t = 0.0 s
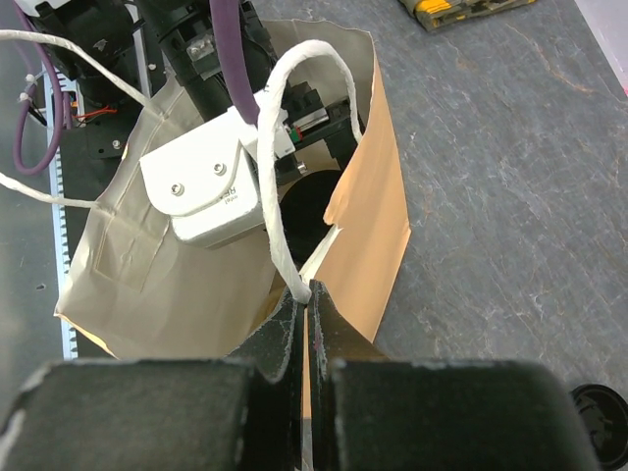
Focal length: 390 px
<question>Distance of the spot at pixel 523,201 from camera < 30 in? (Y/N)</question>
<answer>Y</answer>
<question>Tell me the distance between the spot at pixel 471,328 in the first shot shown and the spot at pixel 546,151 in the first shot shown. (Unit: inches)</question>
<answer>roughly 11.7 in</answer>
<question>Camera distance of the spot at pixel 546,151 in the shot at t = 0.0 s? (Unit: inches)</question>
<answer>roughly 22.2 in</answer>
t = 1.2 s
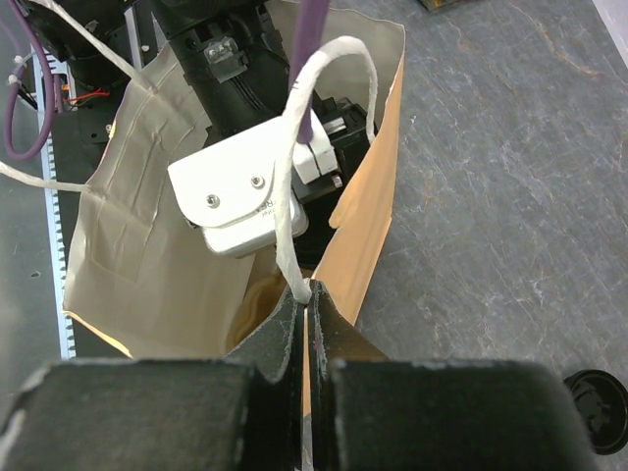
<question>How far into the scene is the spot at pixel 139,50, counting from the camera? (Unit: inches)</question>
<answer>roughly 20.0 in</answer>
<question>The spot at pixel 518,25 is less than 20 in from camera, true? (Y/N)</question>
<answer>N</answer>
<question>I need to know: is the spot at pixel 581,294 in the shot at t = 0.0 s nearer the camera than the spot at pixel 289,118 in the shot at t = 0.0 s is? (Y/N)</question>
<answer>N</answer>
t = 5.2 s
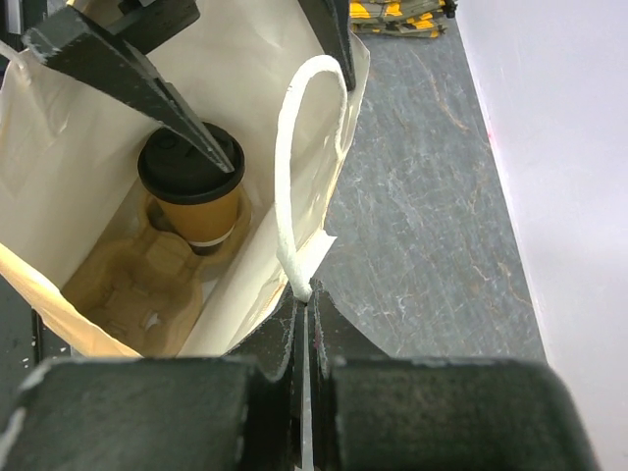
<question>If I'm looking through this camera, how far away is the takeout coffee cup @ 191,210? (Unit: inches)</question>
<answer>roughly 12.0 in</answer>
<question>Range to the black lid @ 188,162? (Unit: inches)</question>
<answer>roughly 11.4 in</answer>
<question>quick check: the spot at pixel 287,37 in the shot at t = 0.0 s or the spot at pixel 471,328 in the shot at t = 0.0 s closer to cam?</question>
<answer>the spot at pixel 287,37 in the shot at t = 0.0 s</answer>
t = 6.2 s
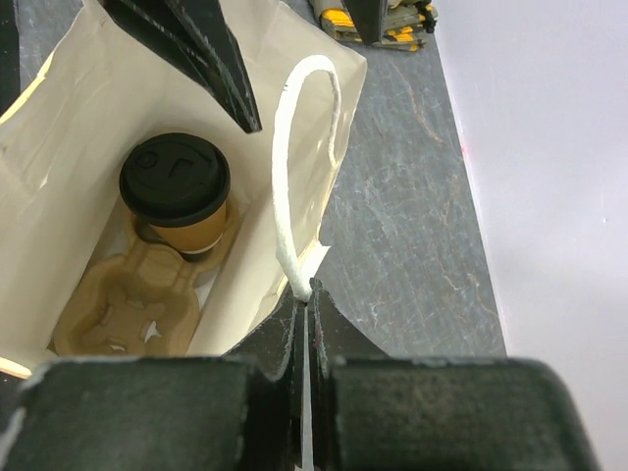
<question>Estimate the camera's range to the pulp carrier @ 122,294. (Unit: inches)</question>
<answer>roughly 14.0 in</answer>
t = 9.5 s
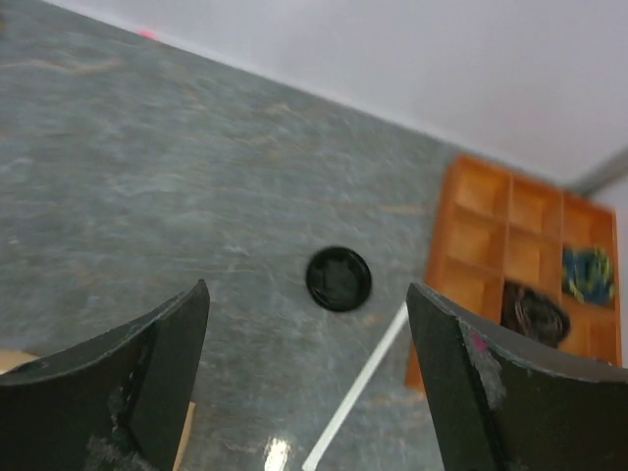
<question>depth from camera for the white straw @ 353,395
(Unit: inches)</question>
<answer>roughly 18.6 in</answer>
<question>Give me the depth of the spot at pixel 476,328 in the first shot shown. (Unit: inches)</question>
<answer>roughly 18.5 in</answer>
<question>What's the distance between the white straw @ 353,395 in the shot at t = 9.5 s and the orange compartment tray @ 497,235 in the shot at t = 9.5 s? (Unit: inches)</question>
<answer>roughly 12.2 in</answer>
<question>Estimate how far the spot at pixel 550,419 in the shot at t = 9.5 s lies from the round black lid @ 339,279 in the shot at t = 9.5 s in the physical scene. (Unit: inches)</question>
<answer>roughly 18.2 in</answer>
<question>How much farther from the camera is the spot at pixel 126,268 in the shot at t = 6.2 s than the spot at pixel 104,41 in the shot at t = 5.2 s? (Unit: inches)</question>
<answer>8.6 in</answer>
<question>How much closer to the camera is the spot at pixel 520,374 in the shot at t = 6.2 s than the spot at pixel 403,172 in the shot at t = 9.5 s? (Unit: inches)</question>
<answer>22.8 in</answer>
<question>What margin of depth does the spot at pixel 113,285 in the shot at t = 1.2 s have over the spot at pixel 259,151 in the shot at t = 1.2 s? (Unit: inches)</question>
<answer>roughly 2.6 in</answer>
